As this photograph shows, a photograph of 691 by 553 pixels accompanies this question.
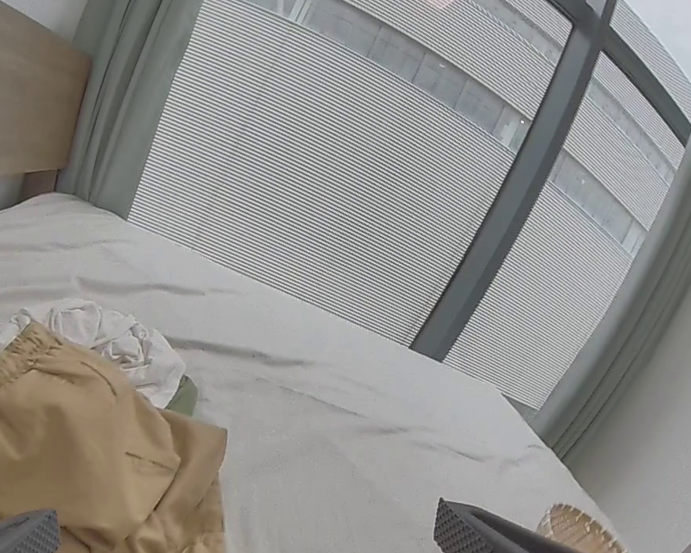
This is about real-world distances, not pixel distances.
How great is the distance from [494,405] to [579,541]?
0.786m

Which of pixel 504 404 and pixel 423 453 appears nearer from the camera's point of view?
pixel 423 453

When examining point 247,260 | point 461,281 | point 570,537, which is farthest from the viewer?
point 461,281

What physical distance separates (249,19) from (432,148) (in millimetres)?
839

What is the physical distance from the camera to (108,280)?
2.487ft

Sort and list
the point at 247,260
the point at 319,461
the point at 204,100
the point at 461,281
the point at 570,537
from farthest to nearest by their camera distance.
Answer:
1. the point at 461,281
2. the point at 247,260
3. the point at 204,100
4. the point at 570,537
5. the point at 319,461

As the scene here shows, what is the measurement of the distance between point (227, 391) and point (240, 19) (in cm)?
130.1

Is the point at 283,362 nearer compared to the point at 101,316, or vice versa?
the point at 101,316

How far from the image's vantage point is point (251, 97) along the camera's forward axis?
1376 mm

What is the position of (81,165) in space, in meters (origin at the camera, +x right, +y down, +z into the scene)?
(-0.864, -0.396, 1.151)

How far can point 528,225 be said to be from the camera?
1.696 m

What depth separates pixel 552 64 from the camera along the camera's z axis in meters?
1.651

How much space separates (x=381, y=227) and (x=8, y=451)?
4.990ft

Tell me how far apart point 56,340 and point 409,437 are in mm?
762

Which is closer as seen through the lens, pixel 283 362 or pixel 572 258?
pixel 283 362

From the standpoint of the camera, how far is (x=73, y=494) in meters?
0.223

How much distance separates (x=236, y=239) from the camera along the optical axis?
1495mm

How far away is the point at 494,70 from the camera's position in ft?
5.209

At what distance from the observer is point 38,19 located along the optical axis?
0.753m

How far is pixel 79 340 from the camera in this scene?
0.457m

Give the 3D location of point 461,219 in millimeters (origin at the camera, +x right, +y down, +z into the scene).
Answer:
(489, -237, 1733)

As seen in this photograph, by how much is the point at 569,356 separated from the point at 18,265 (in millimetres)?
2239

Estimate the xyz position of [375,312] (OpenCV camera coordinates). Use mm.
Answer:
(132, 152, 1746)
